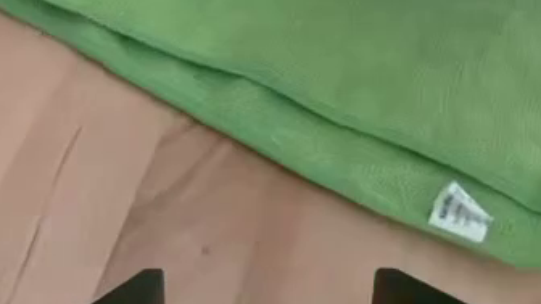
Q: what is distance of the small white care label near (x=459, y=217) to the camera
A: 21 cm
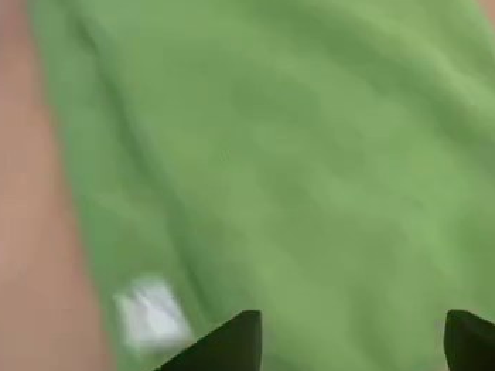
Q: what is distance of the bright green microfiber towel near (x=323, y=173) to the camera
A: 19 cm
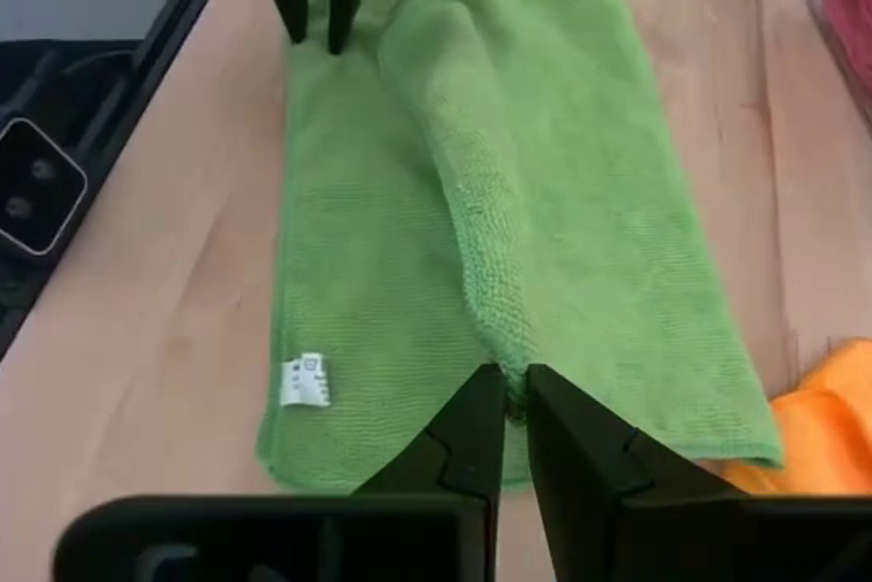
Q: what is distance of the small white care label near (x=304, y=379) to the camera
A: 21 cm
